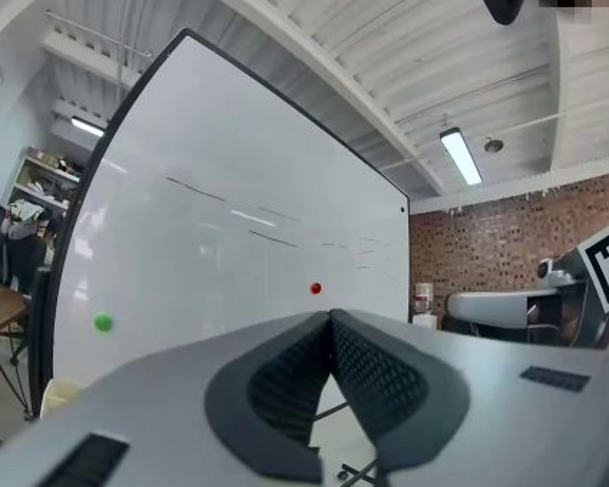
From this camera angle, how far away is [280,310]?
57.6 centimetres

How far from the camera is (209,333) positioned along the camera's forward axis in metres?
0.45

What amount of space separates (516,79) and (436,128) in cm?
111.1

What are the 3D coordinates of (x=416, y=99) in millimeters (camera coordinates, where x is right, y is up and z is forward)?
(1190, 1525, 1796)

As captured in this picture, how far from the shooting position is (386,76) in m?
1.60

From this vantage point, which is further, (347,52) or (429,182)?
(429,182)

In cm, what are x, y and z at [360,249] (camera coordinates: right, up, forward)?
(21.8, -2.9, 83.7)

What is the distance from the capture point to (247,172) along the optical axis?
0.53 m

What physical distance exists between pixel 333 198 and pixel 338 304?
0.37 m

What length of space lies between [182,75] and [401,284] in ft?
4.04

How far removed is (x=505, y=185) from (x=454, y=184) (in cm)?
88.2

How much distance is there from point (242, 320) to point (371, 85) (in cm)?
230.6

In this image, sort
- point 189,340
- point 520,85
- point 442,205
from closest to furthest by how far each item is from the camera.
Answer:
point 189,340, point 520,85, point 442,205

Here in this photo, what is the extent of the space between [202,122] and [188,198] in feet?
0.62

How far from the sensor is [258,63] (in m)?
1.68

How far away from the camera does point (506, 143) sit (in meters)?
1.98

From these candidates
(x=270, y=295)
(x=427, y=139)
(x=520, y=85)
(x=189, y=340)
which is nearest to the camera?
(x=189, y=340)

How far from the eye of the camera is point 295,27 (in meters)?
1.23

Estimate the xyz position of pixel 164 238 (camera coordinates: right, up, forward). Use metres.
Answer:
(-0.279, 0.002, 0.402)

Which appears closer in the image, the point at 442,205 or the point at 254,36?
the point at 254,36

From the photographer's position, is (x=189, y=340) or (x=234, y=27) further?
(x=234, y=27)

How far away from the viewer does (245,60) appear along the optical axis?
1654 mm

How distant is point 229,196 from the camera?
498 millimetres
